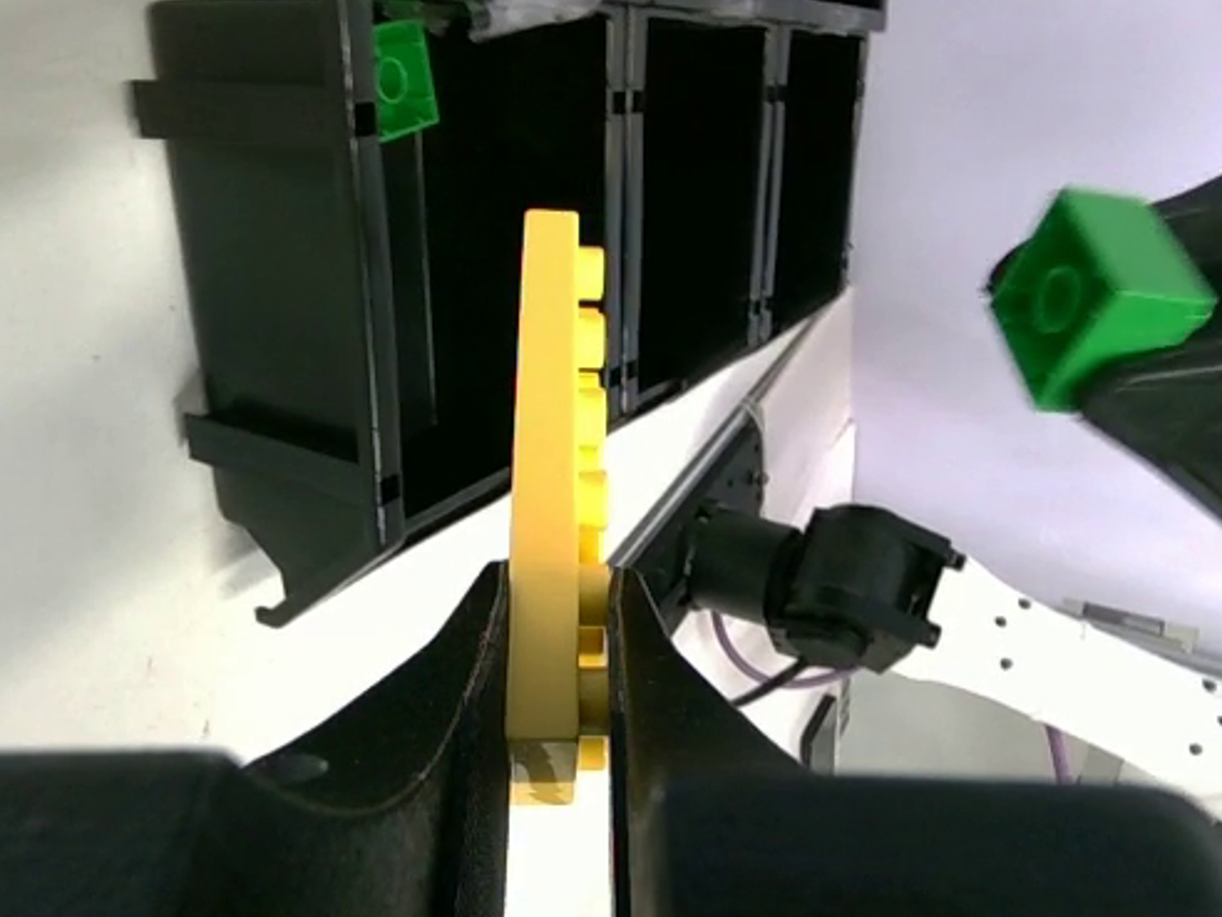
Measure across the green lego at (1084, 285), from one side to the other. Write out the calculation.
Real size ≈ 3.1 cm
Opposite edges: (1044, 220), (1128, 354)
Size in pixels = √((1128 - 1044)² + (354 - 220)²) = 158 px
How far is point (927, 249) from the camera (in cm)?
72.0
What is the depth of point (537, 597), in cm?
13.0
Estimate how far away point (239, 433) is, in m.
0.268
